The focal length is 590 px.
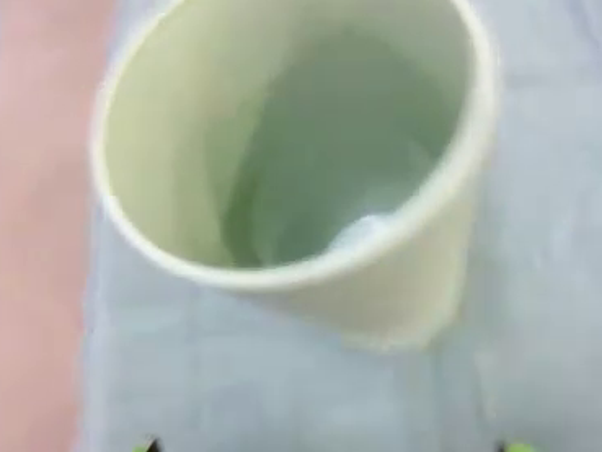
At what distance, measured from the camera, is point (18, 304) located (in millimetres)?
333

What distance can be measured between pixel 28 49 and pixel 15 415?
0.898 feet

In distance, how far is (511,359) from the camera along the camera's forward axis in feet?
0.75

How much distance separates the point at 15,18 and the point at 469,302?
1.389ft

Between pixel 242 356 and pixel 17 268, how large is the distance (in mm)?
174

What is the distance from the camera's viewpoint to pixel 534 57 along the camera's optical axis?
0.887 feet

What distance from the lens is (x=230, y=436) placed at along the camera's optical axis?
24.9 centimetres

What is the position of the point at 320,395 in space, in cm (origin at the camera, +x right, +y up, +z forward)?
(0.8, -7.3, 24.8)

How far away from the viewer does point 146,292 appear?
29.5 centimetres

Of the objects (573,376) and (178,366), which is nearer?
(573,376)

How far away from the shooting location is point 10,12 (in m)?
0.45

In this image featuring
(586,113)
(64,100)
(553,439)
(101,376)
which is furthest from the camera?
(64,100)

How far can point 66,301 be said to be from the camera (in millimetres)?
321

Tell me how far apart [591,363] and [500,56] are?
0.15m

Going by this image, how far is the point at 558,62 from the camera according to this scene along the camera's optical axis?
0.27 metres

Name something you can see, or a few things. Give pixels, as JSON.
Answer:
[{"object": "cup", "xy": [317, 128]}]

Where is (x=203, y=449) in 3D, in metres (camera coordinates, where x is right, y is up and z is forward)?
(-0.045, -0.099, 0.249)

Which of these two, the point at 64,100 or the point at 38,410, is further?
the point at 64,100
